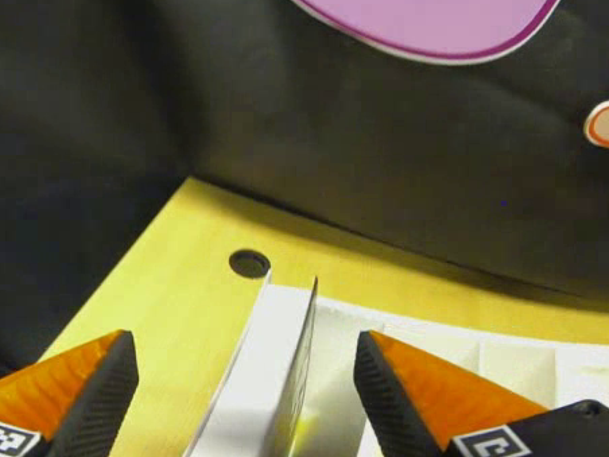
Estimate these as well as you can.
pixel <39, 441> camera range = 0.070 metres
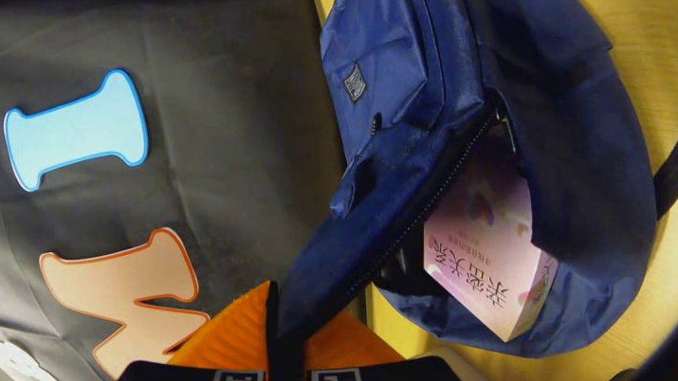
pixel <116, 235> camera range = 0.410 metres
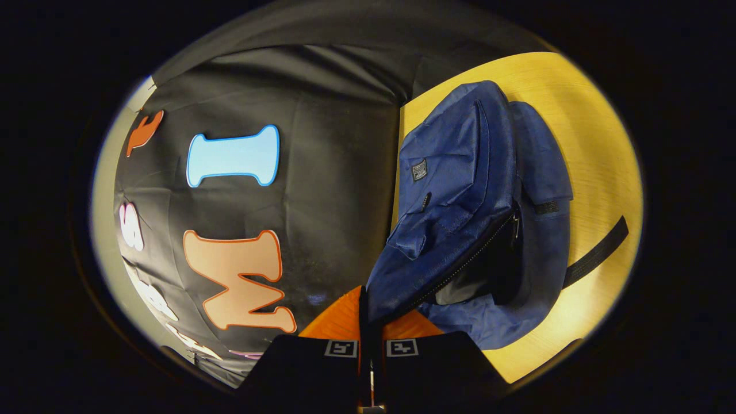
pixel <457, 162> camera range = 0.222 metres
